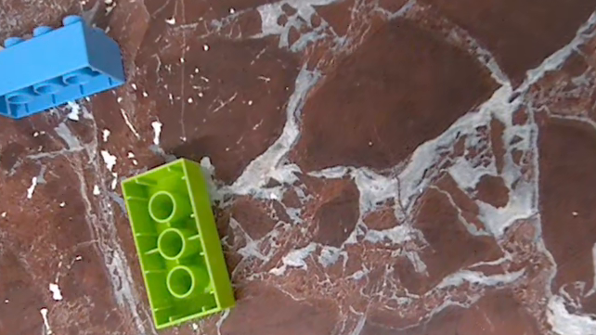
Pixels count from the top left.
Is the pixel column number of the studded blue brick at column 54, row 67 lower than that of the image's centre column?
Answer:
Yes.
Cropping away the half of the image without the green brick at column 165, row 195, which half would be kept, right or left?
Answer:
Left.
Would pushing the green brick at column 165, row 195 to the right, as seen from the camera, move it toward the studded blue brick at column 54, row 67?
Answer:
No.
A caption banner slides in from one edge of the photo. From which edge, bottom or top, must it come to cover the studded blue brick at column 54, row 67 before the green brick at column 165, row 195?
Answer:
Top.
